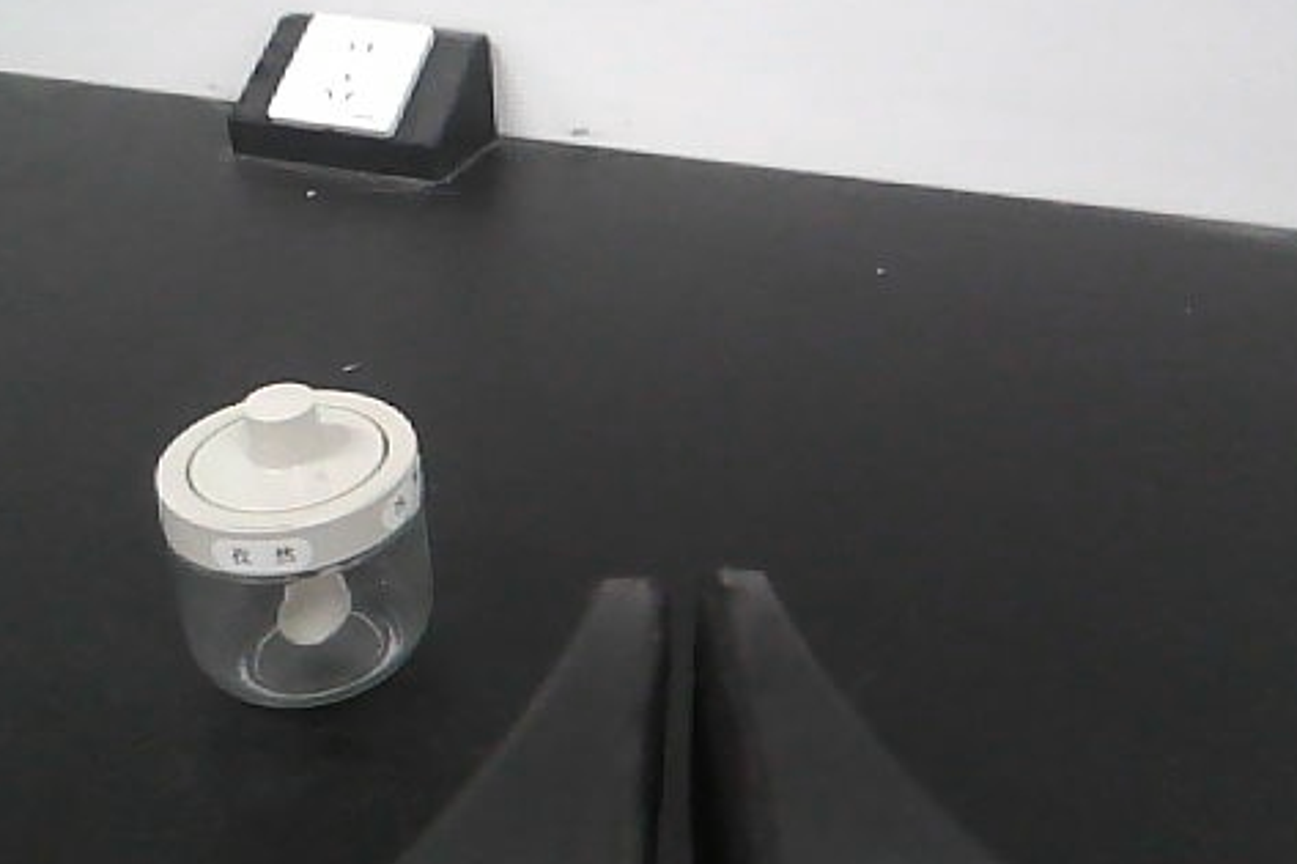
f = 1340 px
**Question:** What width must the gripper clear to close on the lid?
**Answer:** 3.1 inches.

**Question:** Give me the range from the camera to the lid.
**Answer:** 16.3 inches.

